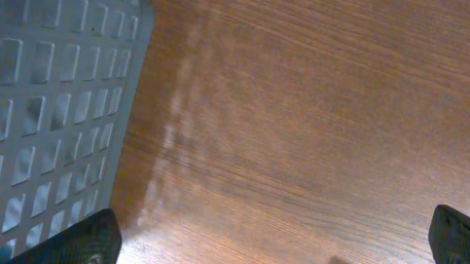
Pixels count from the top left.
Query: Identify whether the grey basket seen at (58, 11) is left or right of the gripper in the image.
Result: Confirmed: left.
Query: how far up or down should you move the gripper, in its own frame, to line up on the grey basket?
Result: A correction of 42 mm up.
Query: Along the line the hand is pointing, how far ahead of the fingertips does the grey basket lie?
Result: 138 mm in the pointing direction.
